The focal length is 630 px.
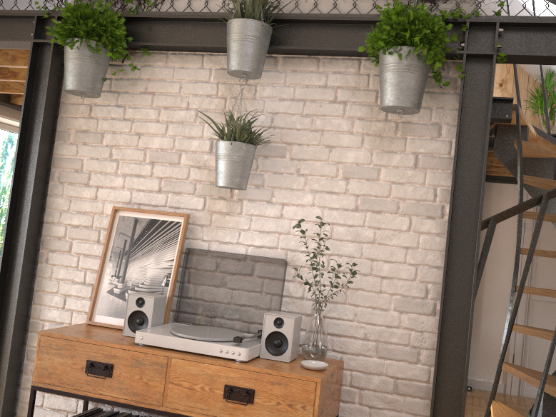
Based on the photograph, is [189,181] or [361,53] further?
[189,181]

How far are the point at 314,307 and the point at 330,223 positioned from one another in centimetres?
40

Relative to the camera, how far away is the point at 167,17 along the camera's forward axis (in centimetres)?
314

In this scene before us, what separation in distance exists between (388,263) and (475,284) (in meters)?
0.40

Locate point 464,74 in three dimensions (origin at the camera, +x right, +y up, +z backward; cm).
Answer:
(80, 58, -268)

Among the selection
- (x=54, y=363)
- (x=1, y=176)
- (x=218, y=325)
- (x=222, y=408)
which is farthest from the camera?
(x=1, y=176)

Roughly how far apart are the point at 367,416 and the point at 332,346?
34 cm

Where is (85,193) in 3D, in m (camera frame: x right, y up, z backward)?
(-0.99, 0.08, -3.32)

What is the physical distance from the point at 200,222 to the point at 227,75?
0.74 meters

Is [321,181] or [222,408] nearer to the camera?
[222,408]

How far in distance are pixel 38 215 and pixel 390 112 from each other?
1.90 metres

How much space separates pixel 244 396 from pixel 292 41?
63.6 inches

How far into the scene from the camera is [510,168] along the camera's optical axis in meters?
4.38

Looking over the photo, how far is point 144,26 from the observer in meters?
3.24

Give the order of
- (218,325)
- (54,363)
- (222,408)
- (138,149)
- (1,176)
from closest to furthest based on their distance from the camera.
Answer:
(222,408), (54,363), (218,325), (138,149), (1,176)

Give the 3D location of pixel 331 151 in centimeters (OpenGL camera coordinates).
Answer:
(25, 27, -293)

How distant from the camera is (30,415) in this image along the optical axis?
2.78 meters

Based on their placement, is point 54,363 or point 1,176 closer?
point 54,363

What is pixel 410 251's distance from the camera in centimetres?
279

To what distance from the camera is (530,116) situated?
7092mm

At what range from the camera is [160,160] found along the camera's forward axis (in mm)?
3198

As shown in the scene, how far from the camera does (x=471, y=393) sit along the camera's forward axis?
6.85m

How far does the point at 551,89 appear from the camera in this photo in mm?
6341
